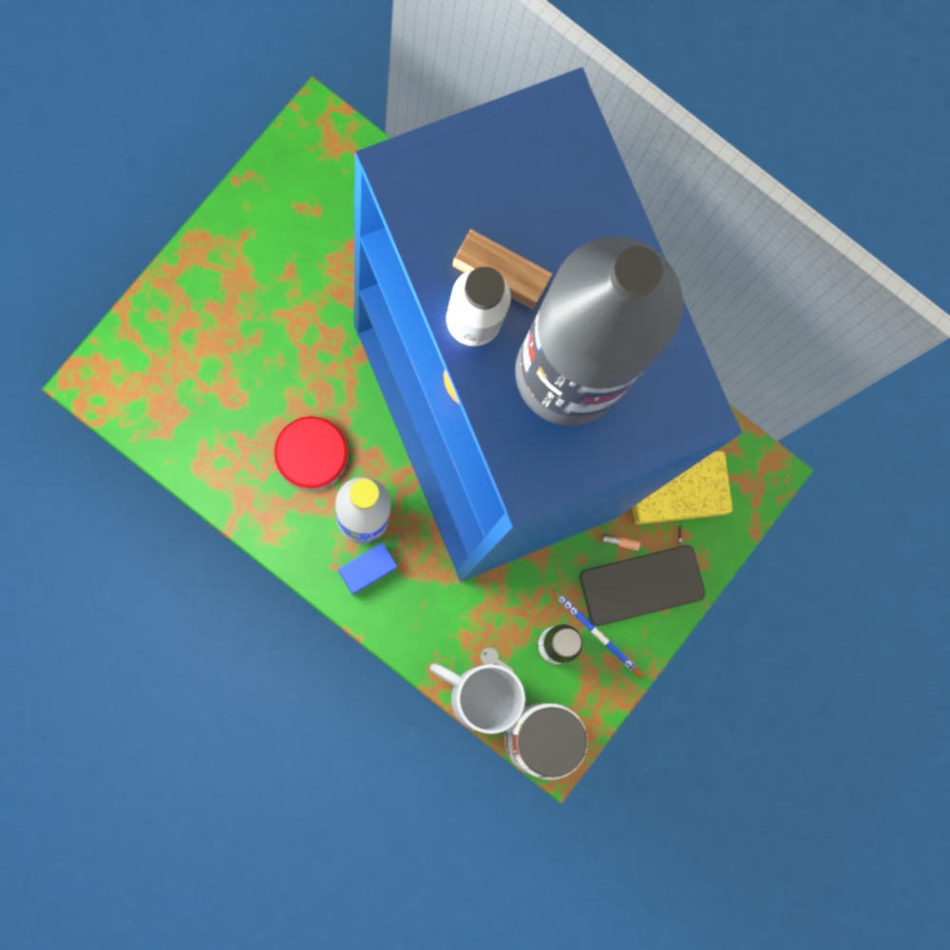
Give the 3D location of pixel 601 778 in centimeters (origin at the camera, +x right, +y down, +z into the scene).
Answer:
(19.6, 47.0, 247.7)

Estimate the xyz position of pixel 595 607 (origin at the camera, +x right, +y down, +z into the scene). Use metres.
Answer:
(0.141, 0.155, 1.875)

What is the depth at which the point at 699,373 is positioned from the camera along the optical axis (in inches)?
50.92

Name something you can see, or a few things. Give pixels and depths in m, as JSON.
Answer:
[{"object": "jar", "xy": [546, 741], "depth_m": 1.734}, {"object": "battery", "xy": [620, 541], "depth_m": 1.886}]

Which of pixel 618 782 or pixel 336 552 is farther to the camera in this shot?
pixel 618 782

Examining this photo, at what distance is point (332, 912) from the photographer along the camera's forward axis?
2418 millimetres

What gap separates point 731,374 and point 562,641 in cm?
78.8

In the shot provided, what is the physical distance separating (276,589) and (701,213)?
91.9 cm

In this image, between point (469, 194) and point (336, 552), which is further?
point (336, 552)

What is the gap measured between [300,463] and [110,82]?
3.368 ft

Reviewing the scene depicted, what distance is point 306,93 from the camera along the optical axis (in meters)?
1.943

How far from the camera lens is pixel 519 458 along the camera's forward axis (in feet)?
4.174

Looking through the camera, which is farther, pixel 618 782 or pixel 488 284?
pixel 618 782

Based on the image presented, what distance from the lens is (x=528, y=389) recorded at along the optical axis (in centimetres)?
123.9

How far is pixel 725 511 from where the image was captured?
187.2cm

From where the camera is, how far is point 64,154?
8.356ft

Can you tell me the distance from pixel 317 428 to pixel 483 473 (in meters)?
0.427

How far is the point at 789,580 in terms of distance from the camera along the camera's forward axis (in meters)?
2.542
